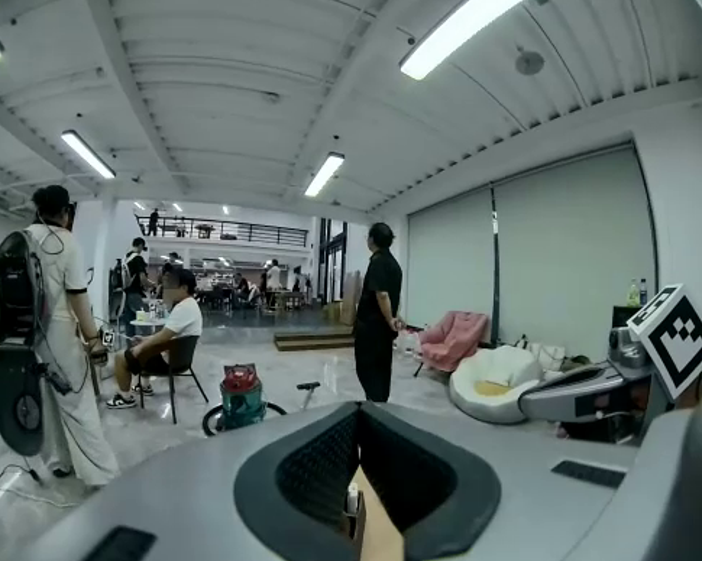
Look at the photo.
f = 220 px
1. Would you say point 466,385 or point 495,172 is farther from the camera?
Point 495,172 is farther.
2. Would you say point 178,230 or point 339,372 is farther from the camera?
Point 178,230 is farther.
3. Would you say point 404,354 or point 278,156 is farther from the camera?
Point 404,354 is farther.
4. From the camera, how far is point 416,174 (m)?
Approximately 3.13 meters.
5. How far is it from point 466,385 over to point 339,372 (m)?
Close to 1.55 meters.
